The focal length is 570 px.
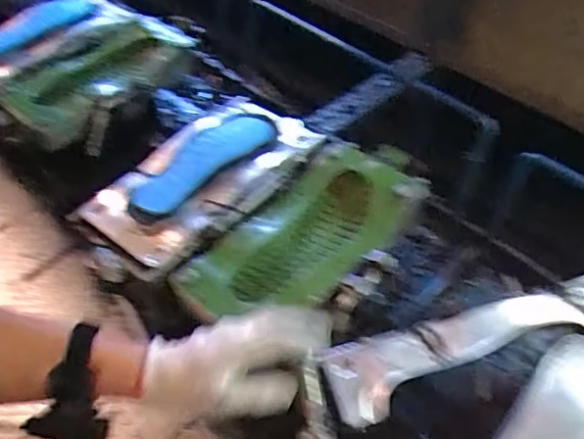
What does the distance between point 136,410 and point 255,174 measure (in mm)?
887

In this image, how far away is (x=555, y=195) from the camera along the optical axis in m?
0.838

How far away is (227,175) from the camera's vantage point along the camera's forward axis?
2.770ft

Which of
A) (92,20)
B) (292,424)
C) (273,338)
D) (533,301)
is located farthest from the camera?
(292,424)

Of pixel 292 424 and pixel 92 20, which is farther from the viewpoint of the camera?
pixel 292 424

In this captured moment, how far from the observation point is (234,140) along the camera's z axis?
2.841 feet

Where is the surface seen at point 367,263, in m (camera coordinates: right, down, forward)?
(0.100, 0.057, 0.742)

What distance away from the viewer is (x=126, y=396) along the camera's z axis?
501 millimetres

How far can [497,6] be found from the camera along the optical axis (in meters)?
1.072

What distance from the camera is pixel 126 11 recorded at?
3.848 feet

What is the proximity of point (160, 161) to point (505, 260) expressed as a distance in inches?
22.38

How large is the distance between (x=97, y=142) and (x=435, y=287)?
62.4 centimetres

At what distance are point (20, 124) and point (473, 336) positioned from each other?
0.833m

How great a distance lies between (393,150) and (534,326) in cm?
35.6

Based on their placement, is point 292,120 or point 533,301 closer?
point 533,301

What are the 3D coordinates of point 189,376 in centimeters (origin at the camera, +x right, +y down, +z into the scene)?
(-8.9, 13.6, 49.0)

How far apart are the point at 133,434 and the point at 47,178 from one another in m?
0.692

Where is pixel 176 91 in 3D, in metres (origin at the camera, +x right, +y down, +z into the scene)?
(-0.240, -0.267, 1.179)

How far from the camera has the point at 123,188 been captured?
33.53 inches

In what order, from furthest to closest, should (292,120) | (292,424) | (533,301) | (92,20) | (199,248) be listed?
1. (292,424)
2. (92,20)
3. (292,120)
4. (199,248)
5. (533,301)

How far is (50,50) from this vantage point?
1.000m

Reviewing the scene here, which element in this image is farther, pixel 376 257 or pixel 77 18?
pixel 77 18

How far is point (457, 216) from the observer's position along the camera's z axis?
937 mm
